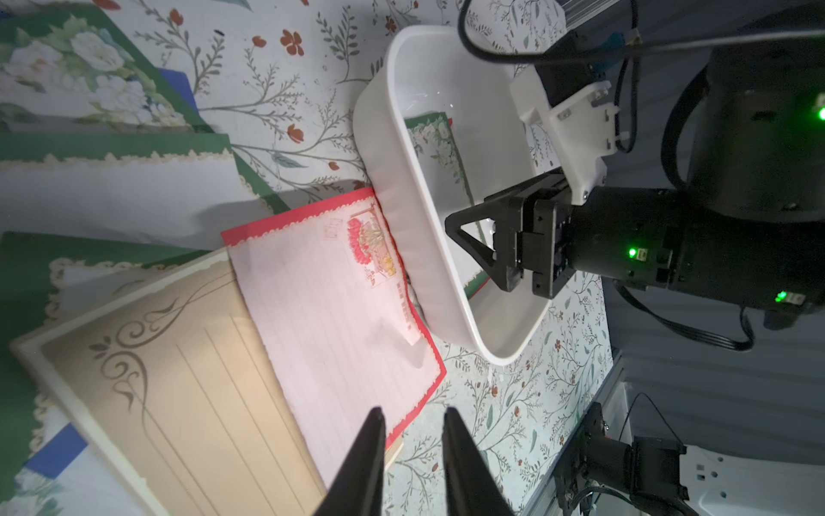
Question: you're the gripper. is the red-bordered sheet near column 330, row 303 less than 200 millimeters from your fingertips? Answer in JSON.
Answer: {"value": true}

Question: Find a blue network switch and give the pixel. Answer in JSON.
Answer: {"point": null}

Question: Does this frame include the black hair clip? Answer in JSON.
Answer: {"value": false}

